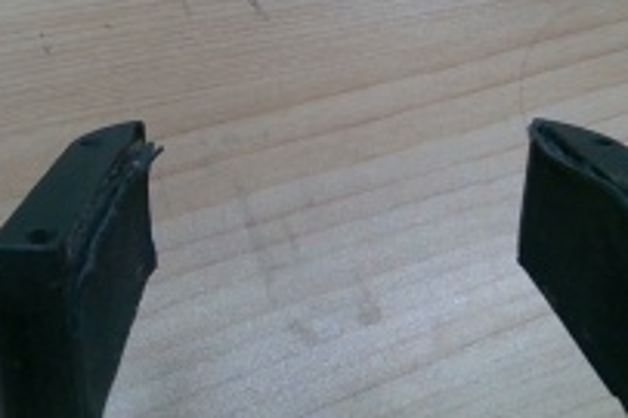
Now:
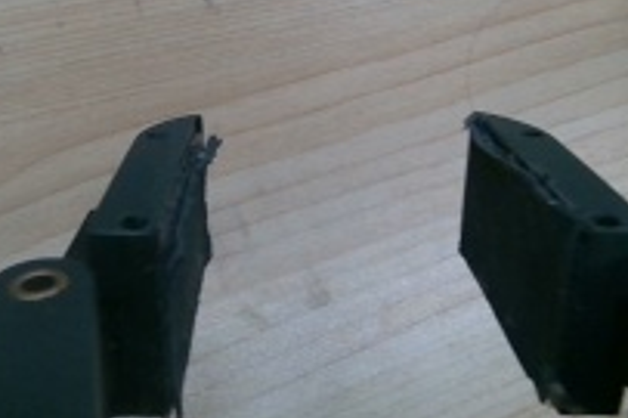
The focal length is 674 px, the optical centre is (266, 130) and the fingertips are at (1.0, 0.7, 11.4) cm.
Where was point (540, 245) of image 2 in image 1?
out of view
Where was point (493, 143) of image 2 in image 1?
[562, 152]
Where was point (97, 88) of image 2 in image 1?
[145, 92]
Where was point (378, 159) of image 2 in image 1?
[431, 174]
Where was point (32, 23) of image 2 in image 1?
[80, 24]
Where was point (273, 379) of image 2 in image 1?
[323, 397]
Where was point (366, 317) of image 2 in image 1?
[418, 336]
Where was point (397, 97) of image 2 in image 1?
[450, 110]
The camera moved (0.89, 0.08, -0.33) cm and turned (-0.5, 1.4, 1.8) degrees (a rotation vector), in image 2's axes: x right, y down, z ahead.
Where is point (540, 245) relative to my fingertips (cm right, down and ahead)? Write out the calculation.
Same point in image 1: out of view, so can't triangulate
Depth by eye ~ 8.0 cm
Right of the camera = (x - centre x) * depth / focal length = (540 - 266) * 8.0 / 674 = 3.3 cm
Down from the camera = (y - centre y) * depth / focal length = (245 - 130) * 8.0 / 674 = 1.4 cm
Offset = (right, down, depth) - fingertips = (3.3, 1.4, 8.0) - (1.0, 0.7, 11.4) = (2.3, 0.7, -3.4) cm
Is that point where the fingertips would close? maybe
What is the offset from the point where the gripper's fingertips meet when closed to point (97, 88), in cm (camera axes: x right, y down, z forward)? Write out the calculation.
Same point in image 1: (145, 92)
Lens distortion: small
Without the rotation = (145, 92) rotated by (0.5, -1.4, -1.8) degrees = (127, 90)
Disparity in x = 127 - 97 = 30 px
Pixels from centre = 127 - 266 = -139 px
Depth = (focal length * move right - pixels from centre * move ahead) / disparity = (674 * 0.89 - (-139) * (-0.33)) / 30 = (599.86 - 45.87) / 30 = 553.99 / 30 = 18.5 cm
Right of the camera = (x - centre x) * depth / focal length = (97 - 266) * 18.5 / 674 = -4.6 cm
Down from the camera = (y - centre y) * depth / focal length = (88 - 130) * 18.5 / 674 = -1.2 cm
Offset = (right, down, depth) - fingertips = (-4.6, -1.2, 18.5) - (1.0, 0.7, 11.4) = (-5.6, -1.9, 7.1) cm
Is that point where the fingertips would close? no
